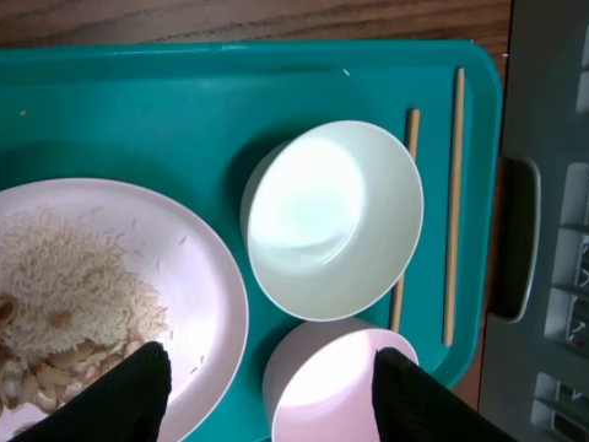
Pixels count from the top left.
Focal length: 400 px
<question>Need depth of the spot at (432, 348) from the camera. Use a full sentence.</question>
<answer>The distance between the lens and the spot at (432, 348) is 37.2 cm.</answer>
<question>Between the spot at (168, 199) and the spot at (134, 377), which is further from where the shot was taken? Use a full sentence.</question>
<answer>Ranking the spot at (134, 377) and the spot at (168, 199) by depth, the farther comes out as the spot at (168, 199).</answer>
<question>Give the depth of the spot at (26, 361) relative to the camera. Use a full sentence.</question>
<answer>Along the camera's viewing axis, the spot at (26, 361) is 19.9 cm out.</answer>
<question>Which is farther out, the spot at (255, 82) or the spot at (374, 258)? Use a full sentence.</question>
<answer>Given the spot at (255, 82) and the spot at (374, 258), the farther one from the lens is the spot at (374, 258).</answer>
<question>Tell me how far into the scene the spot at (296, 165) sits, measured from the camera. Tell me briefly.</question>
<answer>The spot at (296, 165) is at a depth of 25.6 cm.</answer>
